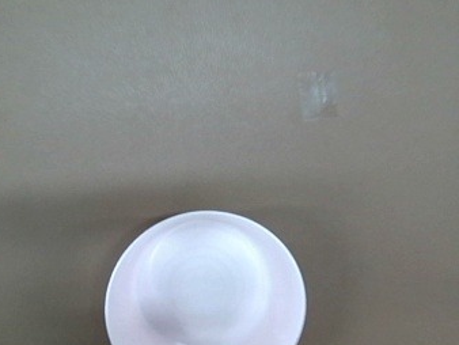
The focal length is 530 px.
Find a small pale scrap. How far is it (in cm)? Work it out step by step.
Pixel: (318, 86)
Opposite edges: (316, 73), (318, 119)
Apparent size = √((318 − 316)² + (119 − 73)²) = 46 px
Actual size ≈ 2.9 cm
Distance = focal length × actual size ÷ apparent size = 530 × 2.9 ÷ 46 = 33.4 cm
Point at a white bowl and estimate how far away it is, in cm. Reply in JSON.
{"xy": [207, 303], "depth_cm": 35.5}
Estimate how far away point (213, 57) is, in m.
0.325
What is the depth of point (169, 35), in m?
0.319
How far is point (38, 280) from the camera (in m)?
0.339
